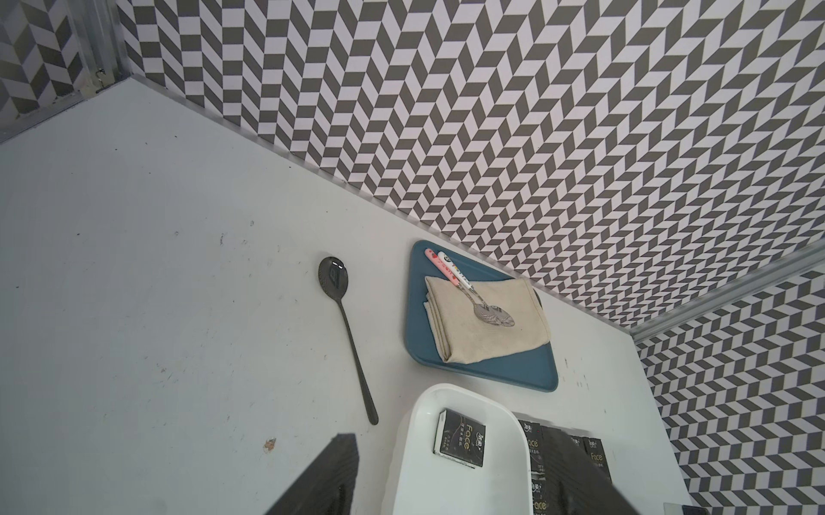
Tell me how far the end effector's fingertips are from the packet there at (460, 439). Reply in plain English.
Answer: Measured at the fingertips, my distance to the packet there at (460, 439) is 30.6 cm.
